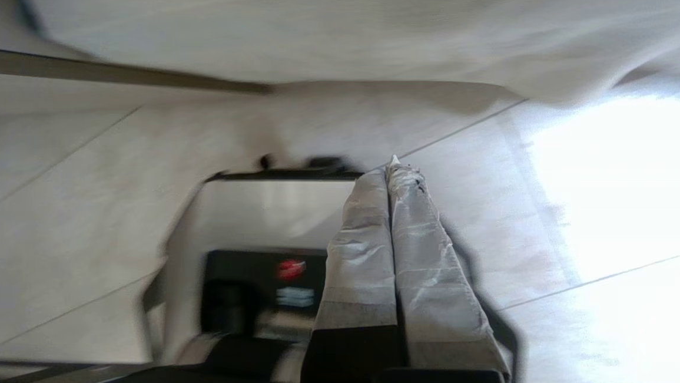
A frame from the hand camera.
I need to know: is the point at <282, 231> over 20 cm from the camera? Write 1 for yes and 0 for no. 1
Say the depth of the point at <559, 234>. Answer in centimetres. 62.1
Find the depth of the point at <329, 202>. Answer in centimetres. 45.7
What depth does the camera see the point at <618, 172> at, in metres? 0.576
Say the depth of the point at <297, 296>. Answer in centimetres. 50.3
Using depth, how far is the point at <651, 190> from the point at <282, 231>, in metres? 0.570
